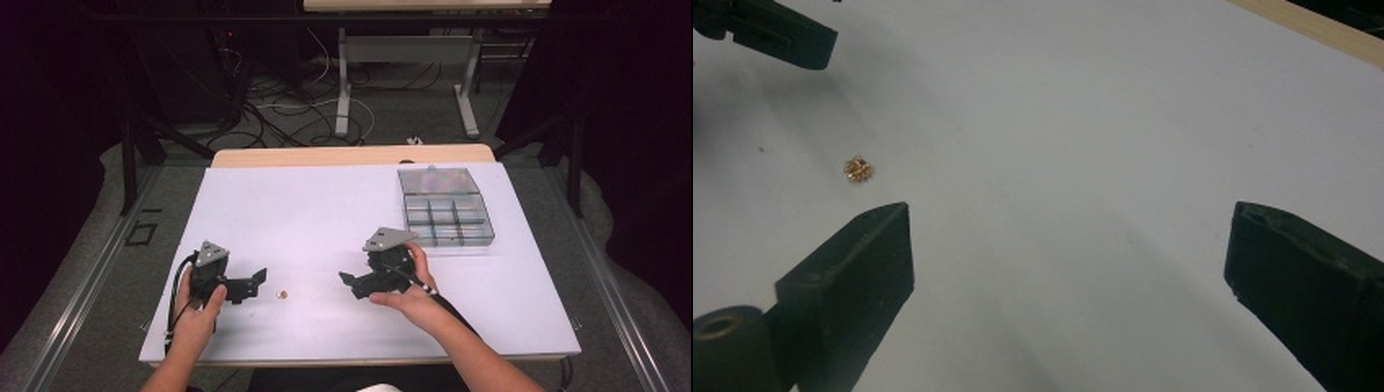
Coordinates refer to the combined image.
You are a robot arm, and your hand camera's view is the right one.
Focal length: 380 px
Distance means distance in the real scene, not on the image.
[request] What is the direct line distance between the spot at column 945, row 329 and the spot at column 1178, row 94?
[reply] Approximately 22.8 cm.
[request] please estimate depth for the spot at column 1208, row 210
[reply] Approximately 21.9 cm.
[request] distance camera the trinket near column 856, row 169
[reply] Approximately 23.1 cm.
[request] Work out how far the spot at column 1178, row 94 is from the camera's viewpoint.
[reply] Approximately 28.3 cm.
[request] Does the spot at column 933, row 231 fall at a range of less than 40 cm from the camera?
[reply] Yes.
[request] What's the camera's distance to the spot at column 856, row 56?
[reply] Approximately 30.5 cm.
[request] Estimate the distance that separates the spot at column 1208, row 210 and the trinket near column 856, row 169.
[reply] Approximately 21.1 cm.
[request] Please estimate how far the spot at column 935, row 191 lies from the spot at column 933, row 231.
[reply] Approximately 2.8 cm.
